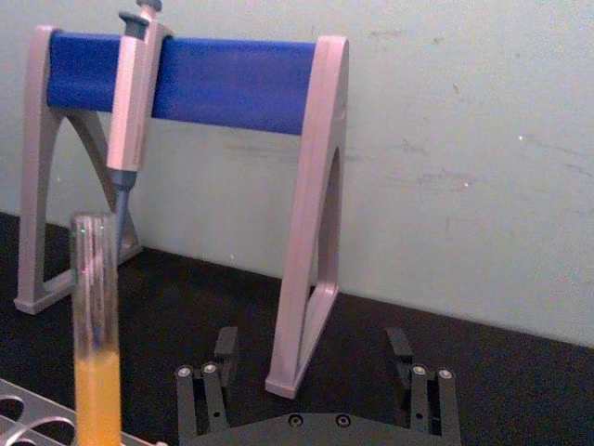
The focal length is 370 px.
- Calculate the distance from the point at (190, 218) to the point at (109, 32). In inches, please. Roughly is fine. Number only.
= 10
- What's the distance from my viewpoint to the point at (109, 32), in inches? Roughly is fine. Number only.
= 17
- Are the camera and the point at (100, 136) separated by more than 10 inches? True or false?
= true
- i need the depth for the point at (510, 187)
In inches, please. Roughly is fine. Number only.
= 14
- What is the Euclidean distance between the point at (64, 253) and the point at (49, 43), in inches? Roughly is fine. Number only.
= 11
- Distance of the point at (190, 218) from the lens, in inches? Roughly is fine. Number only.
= 19
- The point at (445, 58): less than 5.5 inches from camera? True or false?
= false
